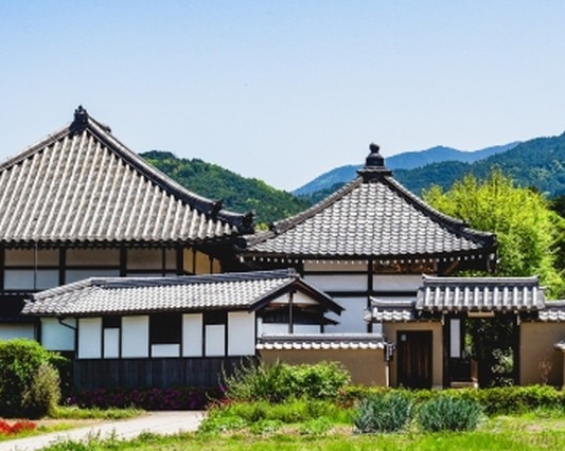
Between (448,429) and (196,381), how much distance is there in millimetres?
14757

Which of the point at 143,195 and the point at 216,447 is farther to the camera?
the point at 143,195

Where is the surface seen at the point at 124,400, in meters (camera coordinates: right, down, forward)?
(-3.90, 4.34, 32.74)

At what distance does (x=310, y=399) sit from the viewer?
26963 millimetres

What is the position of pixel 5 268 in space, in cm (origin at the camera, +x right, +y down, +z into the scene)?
(-841, 130, 4032)

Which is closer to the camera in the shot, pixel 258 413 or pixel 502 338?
pixel 258 413

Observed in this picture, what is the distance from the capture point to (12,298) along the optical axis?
39003mm

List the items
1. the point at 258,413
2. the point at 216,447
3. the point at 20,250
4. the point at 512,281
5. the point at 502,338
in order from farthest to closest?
the point at 502,338 → the point at 20,250 → the point at 512,281 → the point at 258,413 → the point at 216,447

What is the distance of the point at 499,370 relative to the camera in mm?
46095

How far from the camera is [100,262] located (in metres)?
40.7

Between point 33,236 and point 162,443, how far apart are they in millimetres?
21032

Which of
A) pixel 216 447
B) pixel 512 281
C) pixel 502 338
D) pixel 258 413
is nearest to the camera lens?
pixel 216 447

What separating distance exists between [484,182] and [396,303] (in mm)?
37642

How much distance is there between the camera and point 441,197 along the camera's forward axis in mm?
66870

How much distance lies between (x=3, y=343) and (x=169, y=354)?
5.95 metres

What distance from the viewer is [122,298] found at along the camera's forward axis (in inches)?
1373

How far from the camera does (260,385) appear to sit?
91.3ft

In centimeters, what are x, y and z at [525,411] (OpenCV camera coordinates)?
(466, 358, 2509)

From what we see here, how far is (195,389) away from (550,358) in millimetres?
9313

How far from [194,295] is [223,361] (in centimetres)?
190

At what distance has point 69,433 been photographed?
77.3 ft

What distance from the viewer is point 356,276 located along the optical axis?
38.5 m

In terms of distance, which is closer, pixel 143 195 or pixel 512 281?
pixel 512 281
